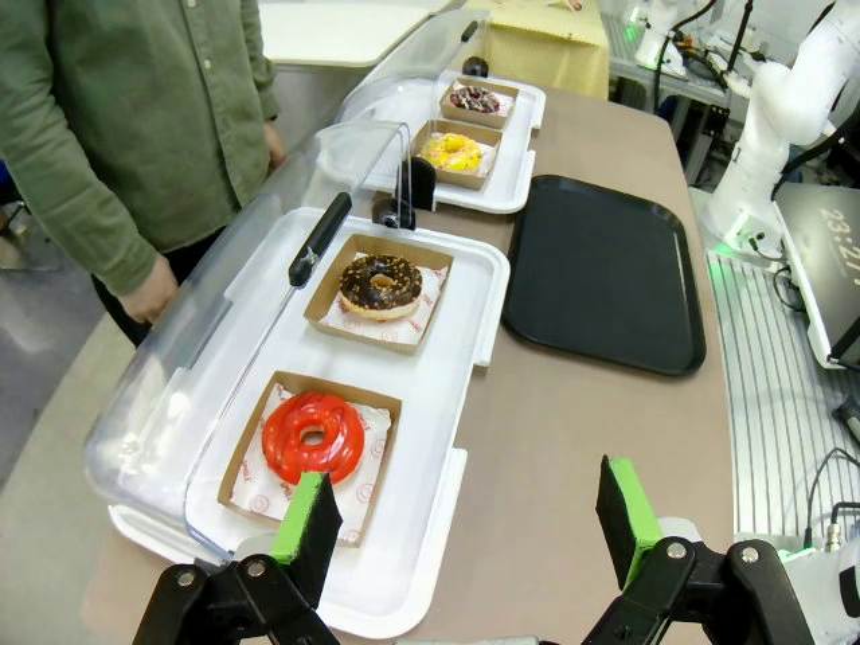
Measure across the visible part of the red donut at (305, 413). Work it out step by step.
Actual size ≈ 9.1 cm
Edges: (262, 438), (363, 438)
Size in pixels = 363 - 262 = 101 px
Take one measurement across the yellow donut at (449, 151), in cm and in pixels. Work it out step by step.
Actual size ≈ 9.3 cm
Edges: (419, 152), (480, 152)
Size in pixels = 480 - 419 = 61 px
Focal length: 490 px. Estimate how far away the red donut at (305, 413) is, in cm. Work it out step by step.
Depth = focal length · actual size / size in pixels = 490 · 9.1 / 101 = 44.1 cm
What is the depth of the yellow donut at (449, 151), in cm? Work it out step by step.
Depth = focal length · actual size / size in pixels = 490 · 9.3 / 61 = 74.7 cm
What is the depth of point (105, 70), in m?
0.40
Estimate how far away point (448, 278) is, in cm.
56.6
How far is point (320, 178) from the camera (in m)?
0.43
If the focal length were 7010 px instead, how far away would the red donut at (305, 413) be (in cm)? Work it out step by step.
Depth = focal length · actual size / size in pixels = 7010 · 9.1 / 101 = 631.6 cm
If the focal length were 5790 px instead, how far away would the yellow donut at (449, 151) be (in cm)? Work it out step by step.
Depth = focal length · actual size / size in pixels = 5790 · 9.3 / 61 = 882.7 cm
